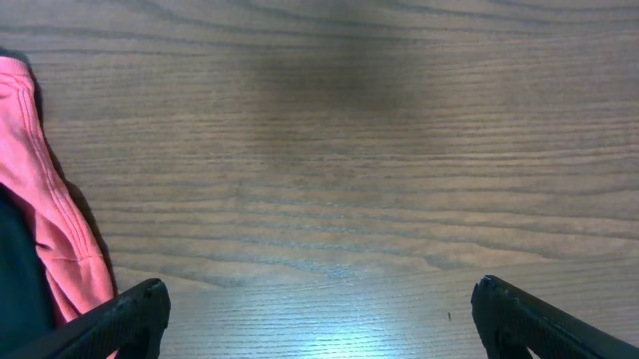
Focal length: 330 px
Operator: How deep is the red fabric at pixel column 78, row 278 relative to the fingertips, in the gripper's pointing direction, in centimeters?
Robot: Roughly 11 cm ahead of the tips.
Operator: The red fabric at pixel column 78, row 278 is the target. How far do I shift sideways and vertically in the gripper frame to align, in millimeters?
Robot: It's 180 mm left and 98 mm down.
